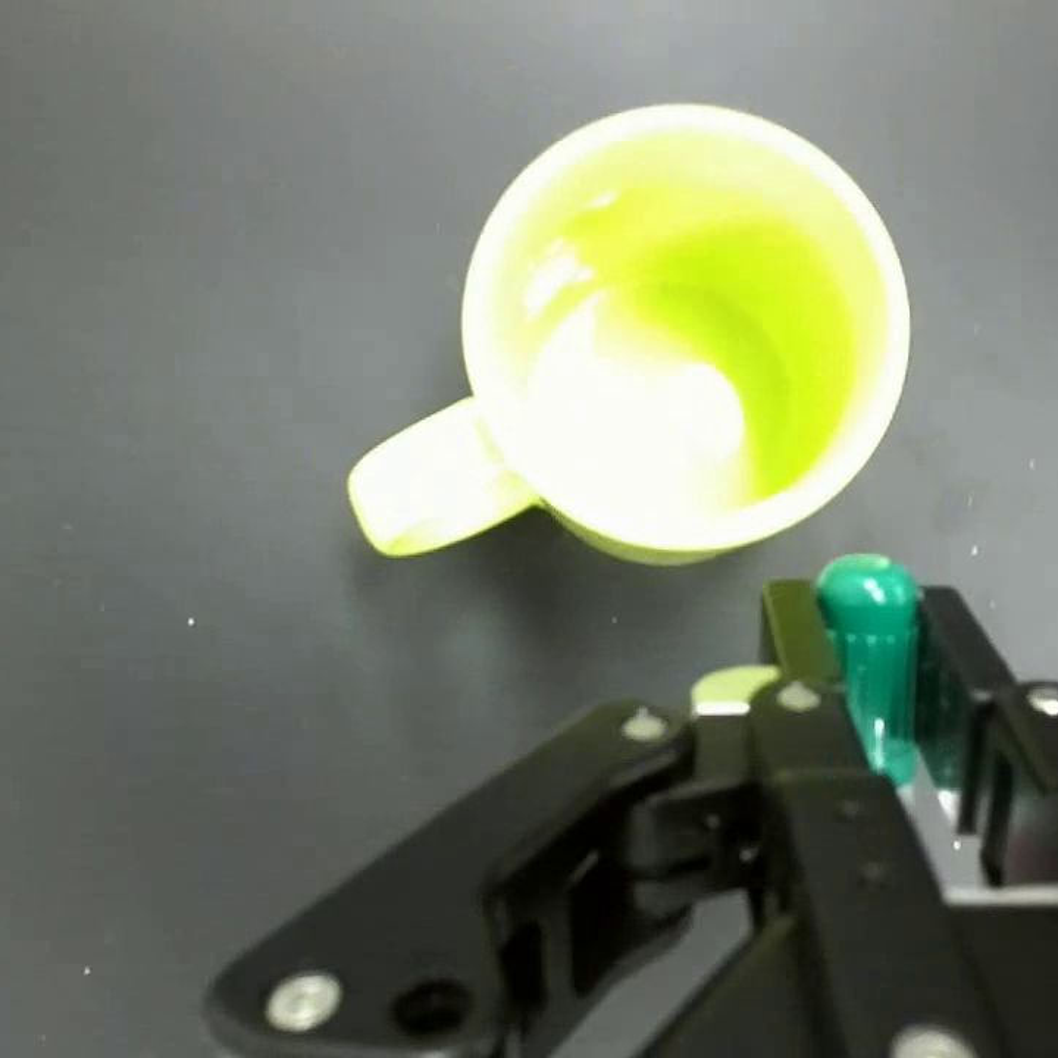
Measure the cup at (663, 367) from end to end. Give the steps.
Physical size ≈ 8.8 cm
Edge pixels: (575, 531), (790, 132)
Size in pixels = sqrt((790 - 575)^2 + (531 - 132)^2) = 453 px
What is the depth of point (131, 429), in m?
0.294
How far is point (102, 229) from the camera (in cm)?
29.7
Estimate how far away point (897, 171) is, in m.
0.311
